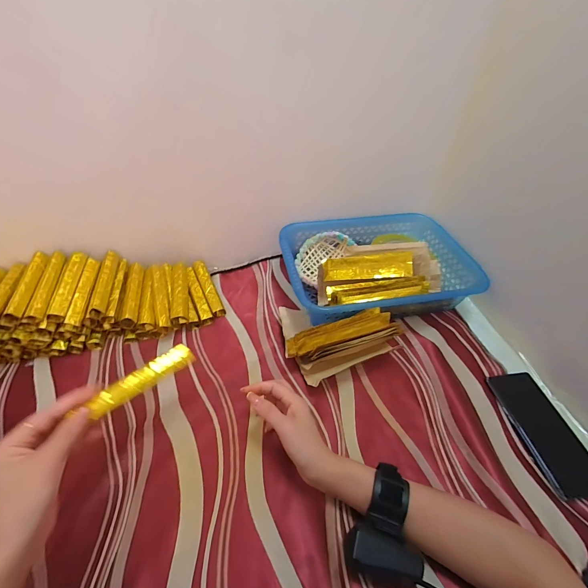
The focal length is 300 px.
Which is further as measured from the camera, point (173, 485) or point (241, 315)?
point (241, 315)

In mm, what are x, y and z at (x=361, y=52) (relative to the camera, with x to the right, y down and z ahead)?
(150, -537, 670)

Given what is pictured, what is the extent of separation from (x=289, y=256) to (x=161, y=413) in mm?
310

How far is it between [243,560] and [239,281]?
16.87 inches

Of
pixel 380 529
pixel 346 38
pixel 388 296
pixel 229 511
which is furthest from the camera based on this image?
pixel 346 38

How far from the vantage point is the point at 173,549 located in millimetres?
322

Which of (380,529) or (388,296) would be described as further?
(388,296)

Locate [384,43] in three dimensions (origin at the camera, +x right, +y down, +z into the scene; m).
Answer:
(0.194, -0.535, 0.643)

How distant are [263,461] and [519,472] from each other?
32.0cm

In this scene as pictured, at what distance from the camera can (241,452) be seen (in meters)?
0.39

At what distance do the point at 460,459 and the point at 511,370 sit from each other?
0.19m

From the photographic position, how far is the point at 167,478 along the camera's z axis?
36.8 centimetres

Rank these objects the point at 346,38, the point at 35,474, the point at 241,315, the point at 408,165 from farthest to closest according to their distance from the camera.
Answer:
the point at 408,165 > the point at 346,38 > the point at 241,315 > the point at 35,474

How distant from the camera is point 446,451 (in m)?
0.39

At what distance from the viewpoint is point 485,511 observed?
29.7 cm

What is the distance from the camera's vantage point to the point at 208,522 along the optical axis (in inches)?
13.32

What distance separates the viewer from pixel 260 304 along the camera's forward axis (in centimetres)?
56.5

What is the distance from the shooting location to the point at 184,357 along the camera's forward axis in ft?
1.18

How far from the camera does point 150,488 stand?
0.36m

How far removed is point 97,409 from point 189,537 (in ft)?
0.57

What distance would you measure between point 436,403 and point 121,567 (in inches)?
16.62

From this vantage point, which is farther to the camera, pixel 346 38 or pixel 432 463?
pixel 346 38

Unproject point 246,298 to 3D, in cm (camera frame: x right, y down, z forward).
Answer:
(-9.2, 1.0, 57.7)
